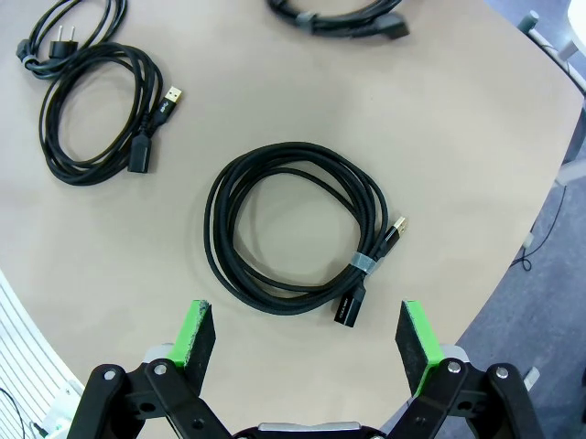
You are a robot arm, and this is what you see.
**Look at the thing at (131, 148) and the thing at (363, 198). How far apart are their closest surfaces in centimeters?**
about 6 centimetres

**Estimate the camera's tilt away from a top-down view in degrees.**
about 7°

